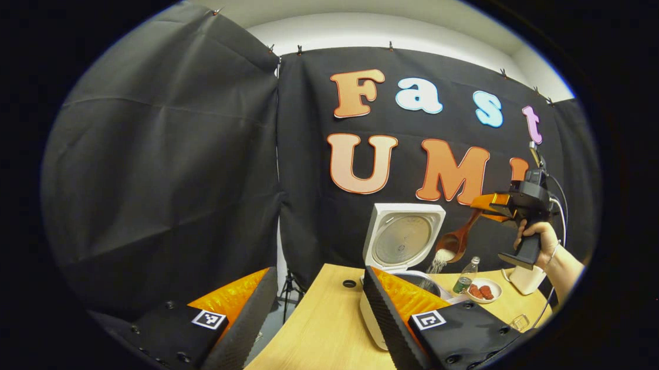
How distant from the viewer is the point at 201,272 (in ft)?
1.491

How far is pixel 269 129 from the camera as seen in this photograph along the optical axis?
34.96 inches

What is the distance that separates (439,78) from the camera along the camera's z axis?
69.8 cm

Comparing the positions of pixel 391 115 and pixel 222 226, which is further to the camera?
pixel 391 115

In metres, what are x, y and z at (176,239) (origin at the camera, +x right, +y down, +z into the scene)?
(-0.435, 0.173, 0.383)

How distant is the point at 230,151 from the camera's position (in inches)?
24.33

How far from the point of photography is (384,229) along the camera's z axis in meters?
0.448

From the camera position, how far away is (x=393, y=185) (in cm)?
80.0

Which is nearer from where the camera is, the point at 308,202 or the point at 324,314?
the point at 324,314

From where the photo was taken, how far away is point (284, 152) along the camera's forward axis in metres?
0.942

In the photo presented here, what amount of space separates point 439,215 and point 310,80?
95.3 cm

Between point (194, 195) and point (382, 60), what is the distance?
111.0cm

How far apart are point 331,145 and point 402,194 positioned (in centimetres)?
42.1

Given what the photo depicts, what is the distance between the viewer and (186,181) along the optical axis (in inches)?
17.13

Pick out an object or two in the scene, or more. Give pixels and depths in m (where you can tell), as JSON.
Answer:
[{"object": "wooden table", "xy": [320, 350]}, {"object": "wooden spoon", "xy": [458, 243], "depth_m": 0.334}]

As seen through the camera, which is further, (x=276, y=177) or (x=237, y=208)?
(x=276, y=177)

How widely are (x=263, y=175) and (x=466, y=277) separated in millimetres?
971

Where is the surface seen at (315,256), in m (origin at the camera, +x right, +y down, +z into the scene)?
(-0.080, 0.480, 1.032)
